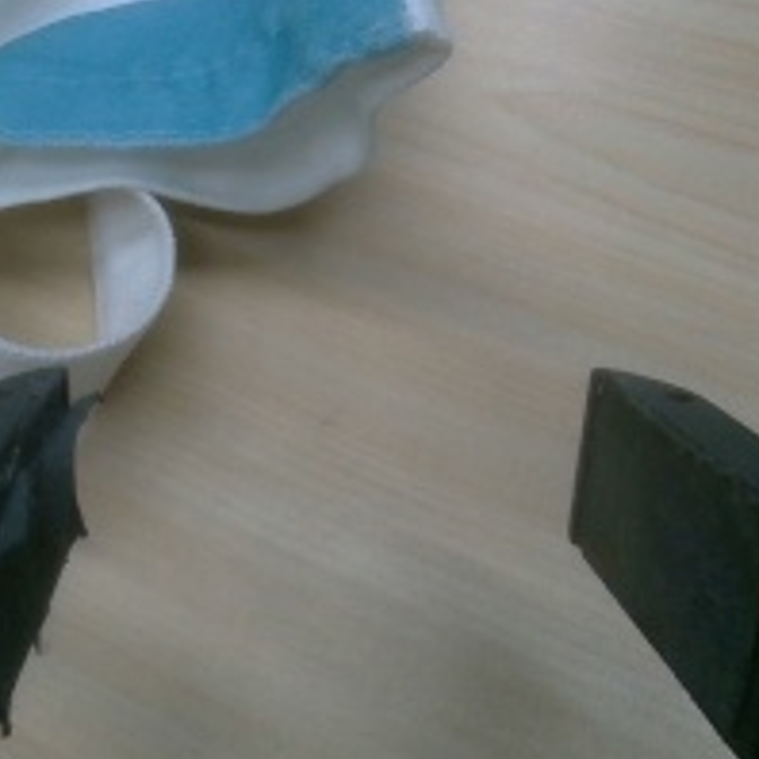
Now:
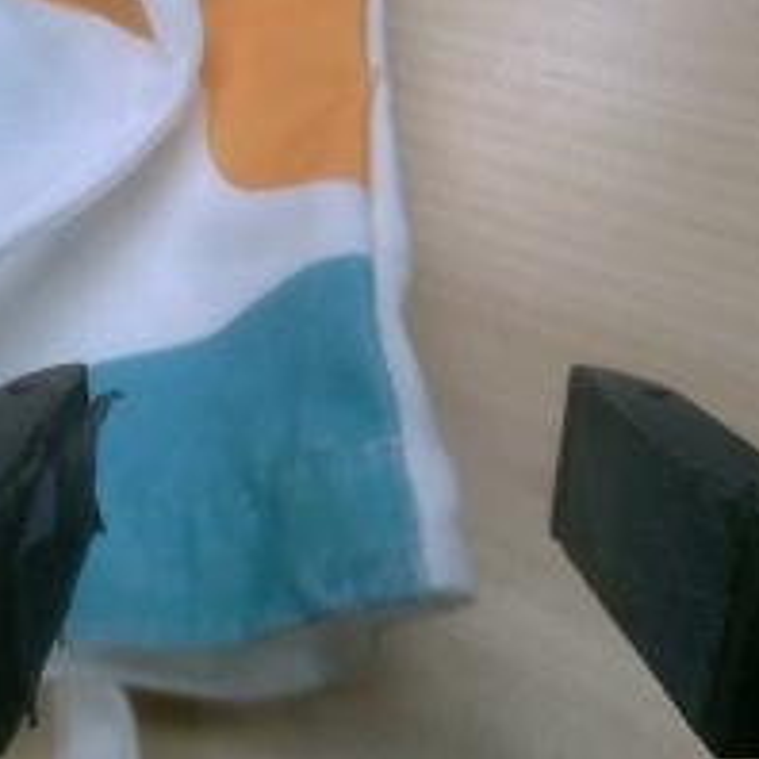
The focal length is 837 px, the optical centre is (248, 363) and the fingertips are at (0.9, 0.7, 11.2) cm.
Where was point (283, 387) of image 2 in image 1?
out of view
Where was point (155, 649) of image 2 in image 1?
[182, 148]
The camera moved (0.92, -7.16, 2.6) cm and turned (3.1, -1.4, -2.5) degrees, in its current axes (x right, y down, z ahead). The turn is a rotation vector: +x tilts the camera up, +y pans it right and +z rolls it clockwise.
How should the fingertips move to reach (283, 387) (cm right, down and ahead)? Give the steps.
Match in image 1: out of view, so can't triangulate
Depth ≈ 14.2 cm
Right of the camera = (x - centre x) × depth / focal length = (283 - 248) × 14.2 / 837 = 0.6 cm
Down from the camera = (y - centre y) × depth / focal length = (387 - 363) × 14.2 / 837 = 0.4 cm
Offset = (right, down, depth) - fingertips = (0.6, 0.4, 14.2) - (0.9, 0.7, 11.2) = (-0.3, -0.3, 3.0) cm
Would the fingertips close on that exact spot? no
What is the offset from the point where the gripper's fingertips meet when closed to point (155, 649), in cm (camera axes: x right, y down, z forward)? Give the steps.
Match in image 1: (182, 148)
Lens distortion: small
With the camera's turn undone = (182, 148) rotated by (-3.1, 1.4, 2.5) degrees = (212, 194)
Disparity in y = 194 - 649 = -455 px
Pixels from centre = 194 - 363 = -169 px
Depth = (focal length × move down - pixels from centre × move ahead) / disparity = (837 × (-7.16) - (-169) × 2.6) / (-455) = (-5992.92 - (-439.4)) / (-455) = -5553.52 / (-455) = 12.2 cm
Right of the camera = (x - centre x) × depth / focal length = (155 - 248) × 12.2 / 837 = -1.4 cm
Down from the camera = (y - centre y) × depth / focal length = (649 - 363) × 12.2 / 837 = 4.2 cm
Offset = (right, down, depth) - fingertips = (-1.4, 4.2, 12.2) - (0.9, 0.7, 11.2) = (-2.3, 3.5, 1.0) cm
Would the fingertips close on that exact spot? no
